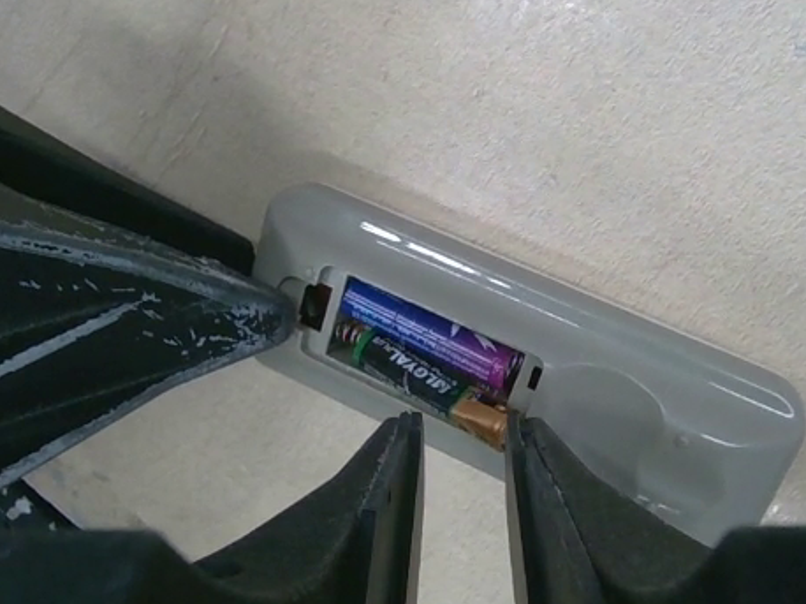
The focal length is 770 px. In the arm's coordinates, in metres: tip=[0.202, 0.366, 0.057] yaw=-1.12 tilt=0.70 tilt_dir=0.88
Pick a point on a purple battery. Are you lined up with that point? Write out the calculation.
Purple battery: at (432, 333)
Where the gripper would land if lowered straight down: (501, 382)
Offset right in the image ≈ -0.017 m
Offset up in the image ≈ 0.009 m
Image right, in the arm's axes = (cos(yaw), sin(yaw)) = (cos(-1.12), sin(-1.12)) = (0.436, -0.900)
Image up, in the arm's axes = (-sin(yaw), cos(yaw)) = (0.900, 0.436)
Move = offset right * image right + offset up * image up = -0.017 * (0.436, -0.900) + 0.009 * (0.900, 0.436) = (0.001, 0.019) m
New position = tip + move = (0.202, 0.366) + (0.001, 0.019) = (0.203, 0.385) m
Length of the move = sqrt(0.001^2 + 0.019^2) = 0.019 m
Lined up (within 0.02 m)? 0.019 < 0.02, so yes
